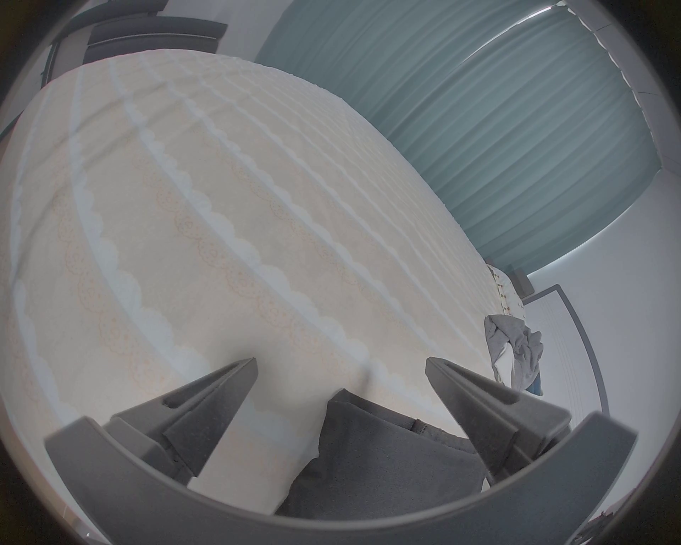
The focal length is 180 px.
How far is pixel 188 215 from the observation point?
0.105 m

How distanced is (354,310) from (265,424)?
108 millimetres

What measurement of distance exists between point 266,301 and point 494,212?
1663mm

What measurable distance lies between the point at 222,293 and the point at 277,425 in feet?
0.278

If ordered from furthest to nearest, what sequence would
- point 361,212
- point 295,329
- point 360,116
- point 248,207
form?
point 360,116 > point 361,212 > point 248,207 > point 295,329

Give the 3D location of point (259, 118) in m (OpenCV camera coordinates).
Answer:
(-0.121, -0.236, 0.216)

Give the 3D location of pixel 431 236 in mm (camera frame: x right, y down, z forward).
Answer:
(228, -91, 423)

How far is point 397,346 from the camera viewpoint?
0.171 meters

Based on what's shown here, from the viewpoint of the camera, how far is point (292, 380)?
0.102 m

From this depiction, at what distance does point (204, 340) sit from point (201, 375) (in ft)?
0.064

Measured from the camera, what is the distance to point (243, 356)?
0.093 m

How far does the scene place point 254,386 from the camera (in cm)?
8.8

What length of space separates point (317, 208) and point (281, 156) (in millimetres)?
90

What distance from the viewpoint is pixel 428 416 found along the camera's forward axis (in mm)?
152

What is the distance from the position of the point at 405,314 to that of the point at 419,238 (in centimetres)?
20.7

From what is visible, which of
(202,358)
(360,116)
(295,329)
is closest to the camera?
(202,358)

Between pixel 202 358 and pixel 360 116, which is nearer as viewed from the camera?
pixel 202 358

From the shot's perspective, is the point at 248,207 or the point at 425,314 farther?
the point at 425,314

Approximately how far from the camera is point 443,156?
42.83 inches

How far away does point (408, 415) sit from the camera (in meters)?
0.138

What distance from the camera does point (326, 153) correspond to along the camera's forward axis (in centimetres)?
28.3

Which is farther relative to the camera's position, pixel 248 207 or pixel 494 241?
pixel 494 241

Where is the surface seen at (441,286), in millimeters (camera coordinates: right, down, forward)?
(190, 26, 316)
